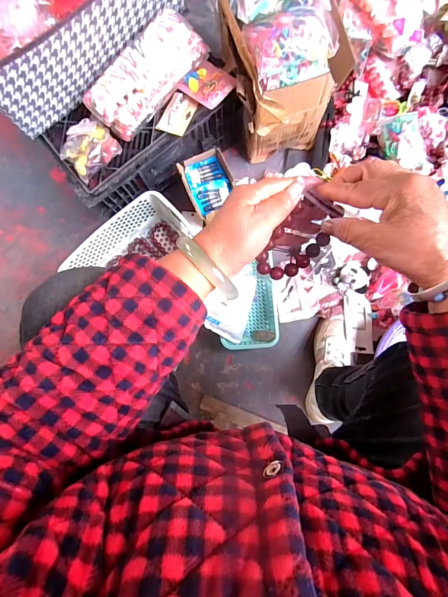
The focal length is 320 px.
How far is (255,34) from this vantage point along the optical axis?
508mm

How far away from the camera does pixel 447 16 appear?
27.95 inches

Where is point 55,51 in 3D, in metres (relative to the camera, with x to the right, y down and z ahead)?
(-0.262, -0.383, 0.482)

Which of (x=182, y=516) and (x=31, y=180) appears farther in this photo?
(x=31, y=180)

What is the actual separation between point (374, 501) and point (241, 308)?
521 millimetres

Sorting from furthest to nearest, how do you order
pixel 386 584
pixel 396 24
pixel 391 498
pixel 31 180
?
pixel 31 180 → pixel 396 24 → pixel 391 498 → pixel 386 584

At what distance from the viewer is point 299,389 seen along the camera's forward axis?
756 millimetres

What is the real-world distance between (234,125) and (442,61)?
1.778 feet

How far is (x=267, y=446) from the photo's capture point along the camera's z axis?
9.92 inches

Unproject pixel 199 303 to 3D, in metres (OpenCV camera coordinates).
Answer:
(-0.020, 0.004, 0.270)

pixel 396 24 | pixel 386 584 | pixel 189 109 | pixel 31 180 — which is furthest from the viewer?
pixel 31 180

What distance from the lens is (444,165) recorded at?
0.721 meters

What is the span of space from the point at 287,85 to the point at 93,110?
1.128 ft

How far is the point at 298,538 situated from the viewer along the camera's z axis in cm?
17.2

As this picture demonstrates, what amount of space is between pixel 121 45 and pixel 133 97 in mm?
107

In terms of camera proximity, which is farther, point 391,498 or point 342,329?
point 342,329

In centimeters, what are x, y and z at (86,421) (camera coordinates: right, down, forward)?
(-10.4, 9.3, 24.8)

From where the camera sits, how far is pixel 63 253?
2.628ft

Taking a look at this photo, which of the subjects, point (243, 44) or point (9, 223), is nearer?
point (243, 44)

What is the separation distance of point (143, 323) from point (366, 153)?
733 millimetres

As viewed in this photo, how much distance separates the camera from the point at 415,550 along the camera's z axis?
0.189 meters

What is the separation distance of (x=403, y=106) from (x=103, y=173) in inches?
27.97

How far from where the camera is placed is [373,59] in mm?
801
